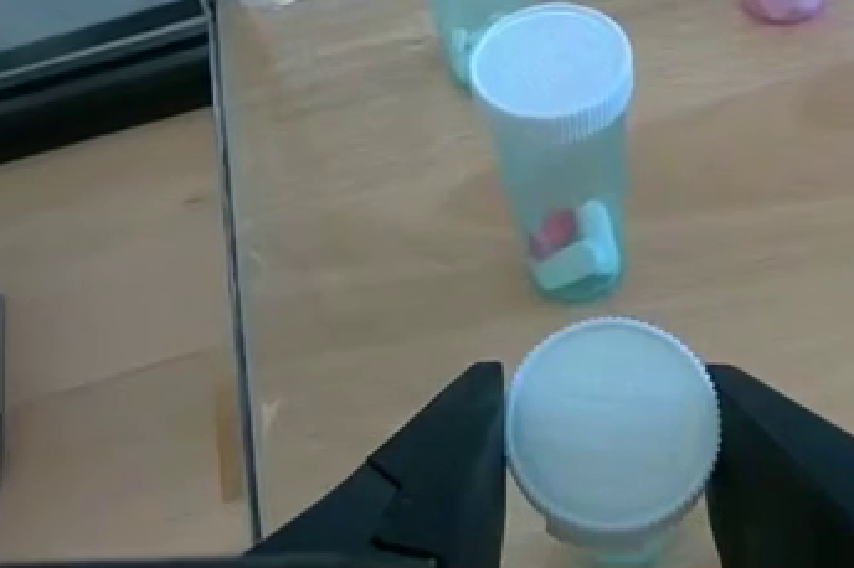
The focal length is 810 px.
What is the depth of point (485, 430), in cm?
8.4
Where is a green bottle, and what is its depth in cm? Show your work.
Location: (611, 440)
Endpoints: (546, 525), (672, 337)
Size in pixels = sqrt((672 - 546)**2 + (525 - 337)**2) = 226 px
True size ~ 2.8 cm
Distance = focal length * true size / size in pixels = 810 * 2.8 / 226 = 10.0 cm
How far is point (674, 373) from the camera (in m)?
0.100
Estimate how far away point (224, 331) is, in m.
0.234
